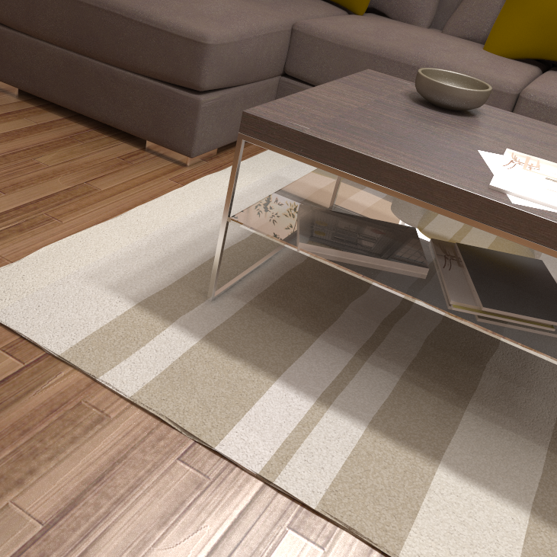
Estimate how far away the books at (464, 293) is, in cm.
171.9
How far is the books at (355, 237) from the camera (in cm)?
180.3
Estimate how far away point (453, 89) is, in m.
1.979
